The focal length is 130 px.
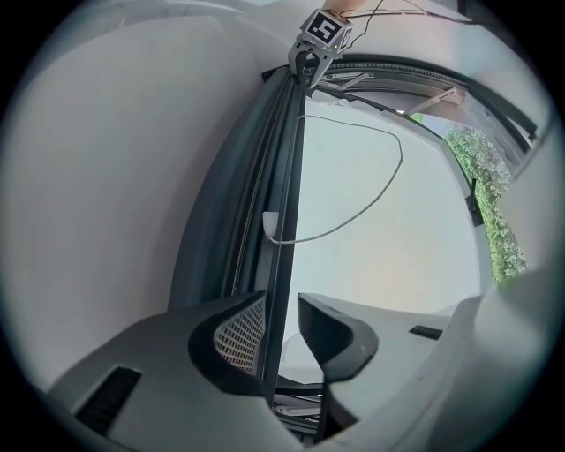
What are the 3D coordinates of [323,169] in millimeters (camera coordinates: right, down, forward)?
(92, -129, 286)

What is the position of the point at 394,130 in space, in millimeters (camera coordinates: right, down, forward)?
(429, -369, 362)

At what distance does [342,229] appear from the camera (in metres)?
0.238

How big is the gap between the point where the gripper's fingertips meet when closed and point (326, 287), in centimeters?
12.3

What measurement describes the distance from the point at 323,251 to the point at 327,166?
0.197 m

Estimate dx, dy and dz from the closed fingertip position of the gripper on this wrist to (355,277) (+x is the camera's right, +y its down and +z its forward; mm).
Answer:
(117, 38, 97)

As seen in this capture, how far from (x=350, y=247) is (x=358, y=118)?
1.568 ft

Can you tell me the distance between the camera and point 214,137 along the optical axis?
0.224 metres

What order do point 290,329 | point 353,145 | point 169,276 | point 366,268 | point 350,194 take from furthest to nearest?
point 353,145 → point 350,194 → point 366,268 → point 290,329 → point 169,276

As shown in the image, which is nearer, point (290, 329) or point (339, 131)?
point (290, 329)

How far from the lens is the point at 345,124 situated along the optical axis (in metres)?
0.353

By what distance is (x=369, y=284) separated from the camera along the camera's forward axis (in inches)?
7.95

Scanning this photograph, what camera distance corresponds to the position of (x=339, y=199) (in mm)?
258

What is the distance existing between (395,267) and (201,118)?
18.39 inches

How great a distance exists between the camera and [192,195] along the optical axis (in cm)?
19.5

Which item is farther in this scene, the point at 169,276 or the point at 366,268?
the point at 366,268

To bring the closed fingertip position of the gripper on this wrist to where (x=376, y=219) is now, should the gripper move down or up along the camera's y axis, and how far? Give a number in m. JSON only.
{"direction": "up", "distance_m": 0.065}

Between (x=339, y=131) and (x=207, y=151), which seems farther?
(x=339, y=131)

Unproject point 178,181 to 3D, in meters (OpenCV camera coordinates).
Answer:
(-0.160, -0.067, 0.168)

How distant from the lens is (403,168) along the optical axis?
0.296 meters

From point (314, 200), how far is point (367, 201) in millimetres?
119

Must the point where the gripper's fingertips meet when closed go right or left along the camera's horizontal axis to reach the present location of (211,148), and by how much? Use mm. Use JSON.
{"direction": "left", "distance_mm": 148}

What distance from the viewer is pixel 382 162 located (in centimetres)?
29.9

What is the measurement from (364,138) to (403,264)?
14.56 inches

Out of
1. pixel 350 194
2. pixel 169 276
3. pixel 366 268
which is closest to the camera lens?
pixel 169 276

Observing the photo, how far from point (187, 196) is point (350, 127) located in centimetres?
48.9

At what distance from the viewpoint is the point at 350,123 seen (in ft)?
1.173
